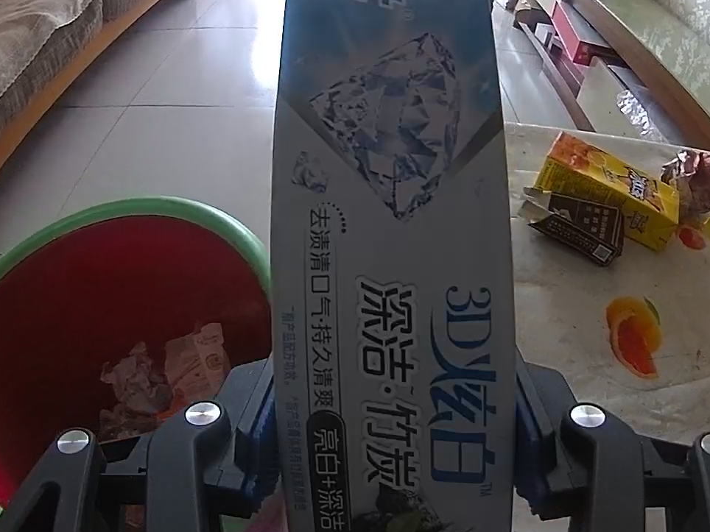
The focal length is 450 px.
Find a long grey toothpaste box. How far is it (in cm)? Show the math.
Location: (389, 253)
Endpoints: (272, 289), (513, 283)
Size in pixels = √((513 - 272)² + (289 - 283)²) = 241 px
Actual size ≈ 4.7 cm
Depth = focal length × actual size / size in pixels = 450 × 4.7 / 241 = 8.8 cm
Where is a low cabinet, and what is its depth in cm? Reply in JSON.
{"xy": [655, 32], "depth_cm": 101.9}
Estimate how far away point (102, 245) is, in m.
0.277
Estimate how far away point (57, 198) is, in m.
0.857
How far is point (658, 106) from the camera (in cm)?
94.4
